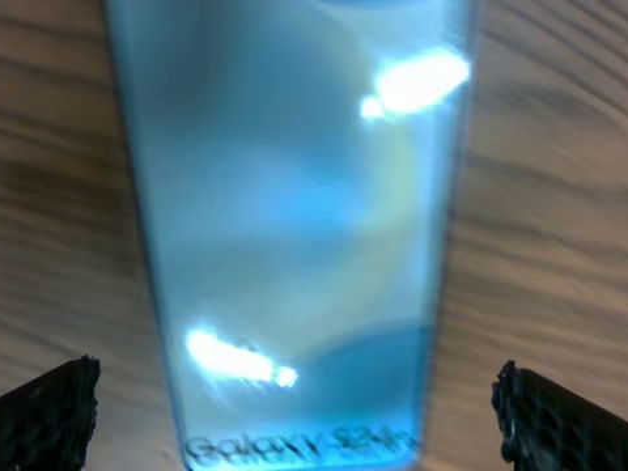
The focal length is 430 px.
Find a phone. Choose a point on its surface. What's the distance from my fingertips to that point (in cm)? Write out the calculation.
Where the fingertips would meet: at (297, 386), depth ≈ 9.5 cm
Phone: at (293, 98), depth ≈ 9.5 cm
Forward = object depth - fingertip depth = 9.5 - 9.5 = 0.0 cm
Right of the fingertips ≈ -0.1 cm
Down from the fingertips ≈ -6.4 cm
Distance = sqrt(forward^2 + right^2 + down^2) = sqrt(0.0^2 + (-0.1)^2 + (-6.4)^2) = 6.4 cm
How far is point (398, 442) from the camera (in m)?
0.13
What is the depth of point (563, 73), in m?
0.10
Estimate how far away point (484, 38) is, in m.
0.10
